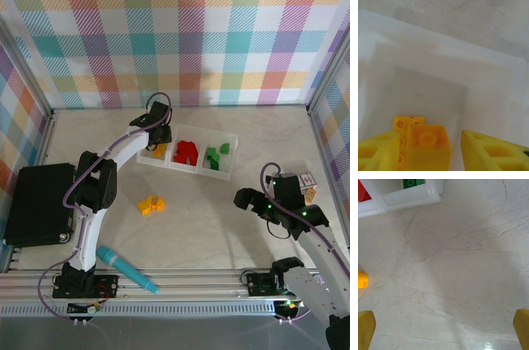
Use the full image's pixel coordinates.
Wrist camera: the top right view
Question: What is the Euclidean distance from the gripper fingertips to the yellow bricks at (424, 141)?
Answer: 0.3 inches.

